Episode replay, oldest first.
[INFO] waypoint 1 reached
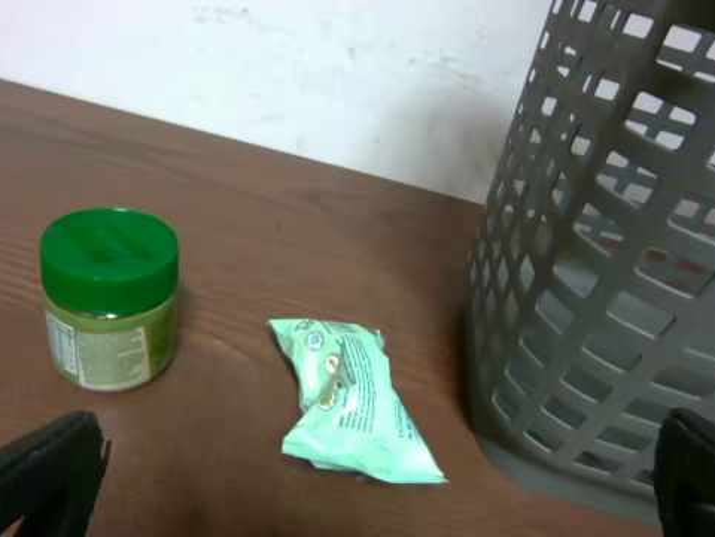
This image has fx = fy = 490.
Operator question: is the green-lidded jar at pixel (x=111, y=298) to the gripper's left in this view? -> Yes.
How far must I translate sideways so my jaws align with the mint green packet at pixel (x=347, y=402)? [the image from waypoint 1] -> 0.6 cm right.
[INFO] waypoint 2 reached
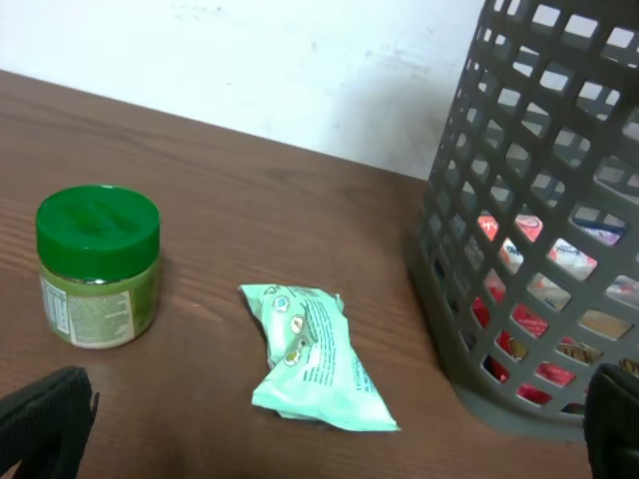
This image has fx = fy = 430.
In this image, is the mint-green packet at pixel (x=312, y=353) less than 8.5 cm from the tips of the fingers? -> No.
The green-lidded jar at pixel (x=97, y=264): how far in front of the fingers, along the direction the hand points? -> 12.9 cm.
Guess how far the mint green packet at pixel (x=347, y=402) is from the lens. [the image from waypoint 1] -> 24.6 cm.
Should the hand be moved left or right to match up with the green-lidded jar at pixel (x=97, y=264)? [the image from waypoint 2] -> Left.
